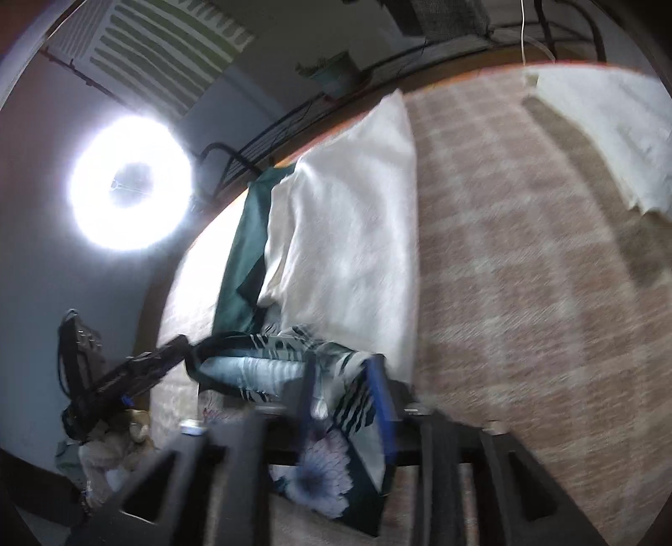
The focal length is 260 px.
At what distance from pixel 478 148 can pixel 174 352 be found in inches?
13.56

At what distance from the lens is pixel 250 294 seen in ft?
0.905

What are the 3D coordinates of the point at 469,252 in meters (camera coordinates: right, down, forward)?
(0.091, -0.025, 0.162)

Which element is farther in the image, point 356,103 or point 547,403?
point 356,103

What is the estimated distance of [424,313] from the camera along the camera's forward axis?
0.550 feet

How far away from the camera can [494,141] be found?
175 mm

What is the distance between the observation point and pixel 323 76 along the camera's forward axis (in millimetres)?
555

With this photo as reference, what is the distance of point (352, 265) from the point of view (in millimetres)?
220

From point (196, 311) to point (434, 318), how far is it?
0.407 m

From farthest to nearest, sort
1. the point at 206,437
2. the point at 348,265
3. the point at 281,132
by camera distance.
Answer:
the point at 281,132
the point at 348,265
the point at 206,437

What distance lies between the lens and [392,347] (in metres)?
0.167

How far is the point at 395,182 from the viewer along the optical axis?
227 mm

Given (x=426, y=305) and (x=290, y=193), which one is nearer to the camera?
(x=426, y=305)

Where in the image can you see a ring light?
[130,189]

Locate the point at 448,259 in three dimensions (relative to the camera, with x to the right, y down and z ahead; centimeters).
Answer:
(7.8, -2.1, 17.0)

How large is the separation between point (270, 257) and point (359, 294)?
128 mm

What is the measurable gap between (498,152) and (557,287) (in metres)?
0.130

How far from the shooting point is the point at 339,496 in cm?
13.1

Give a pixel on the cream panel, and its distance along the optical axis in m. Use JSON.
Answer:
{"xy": [349, 235], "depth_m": 0.237}
